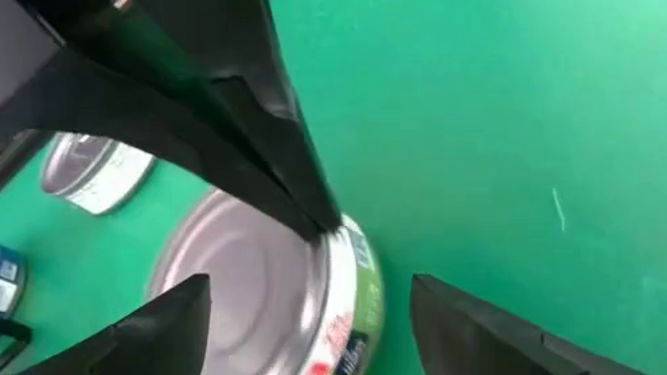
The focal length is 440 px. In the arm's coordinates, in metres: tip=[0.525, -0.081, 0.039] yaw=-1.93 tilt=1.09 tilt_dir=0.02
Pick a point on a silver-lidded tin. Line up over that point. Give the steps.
Silver-lidded tin: pixel (265, 324)
Where the gripper would land: (329, 298)
Offset right in the image ≈ -0.021 m
Offset up in the image ≈ -0.001 m
Image right, in the arm's axes = (cos(yaw), sin(yaw)) = (cos(-1.93), sin(-1.93)) = (-0.352, -0.936)
Image up, in the arm's axes = (-sin(yaw), cos(yaw)) = (0.936, -0.352)
Move = offset right × image right + offset up × image up = -0.021 × (-0.352, -0.936) + (-0.001) × (0.936, -0.352) = (0.006, 0.020) m
New position = tip + move = (0.525, -0.081) + (0.006, 0.020) = (0.531, -0.061) m
Distance to move = √(0.006² + 0.020²) = 0.021 m
Lined up to begin with (within 0.02 m)? 0.021 ≥ 0.02, so no
